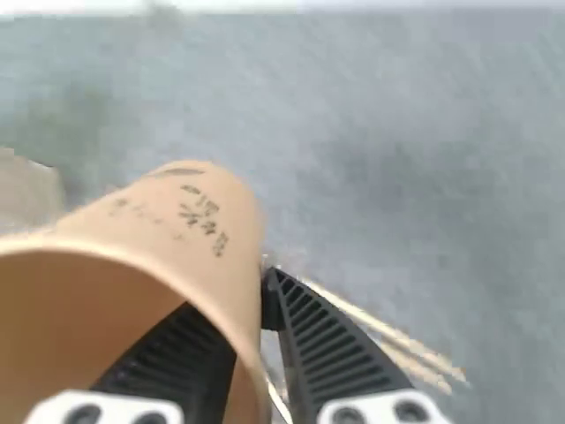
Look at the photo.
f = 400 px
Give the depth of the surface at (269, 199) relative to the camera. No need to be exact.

37 cm

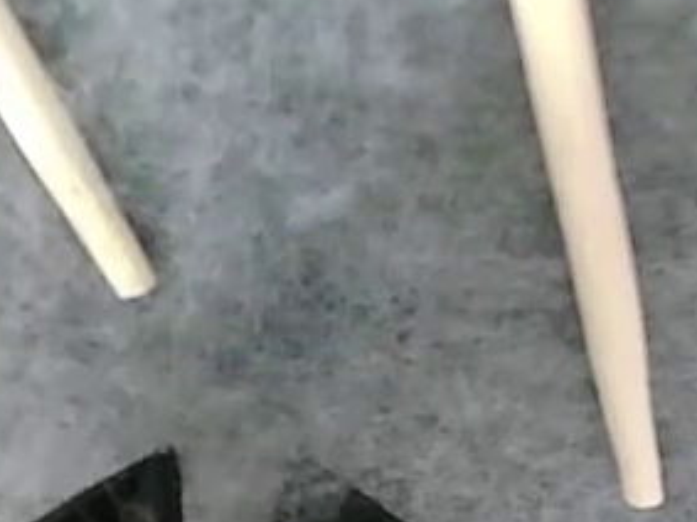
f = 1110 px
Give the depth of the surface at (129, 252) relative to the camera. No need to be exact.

11 cm

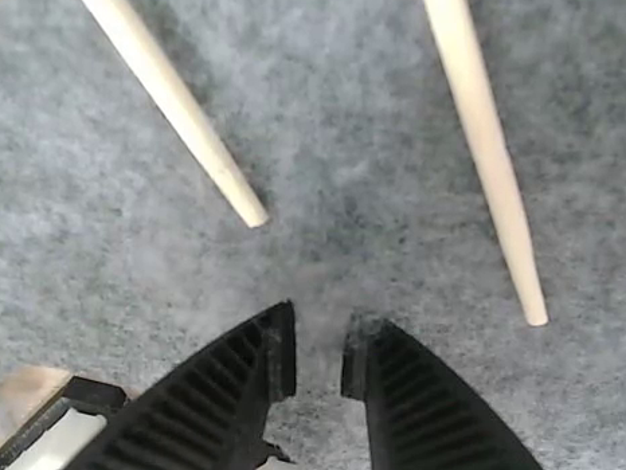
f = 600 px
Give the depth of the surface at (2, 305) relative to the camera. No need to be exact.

15 cm

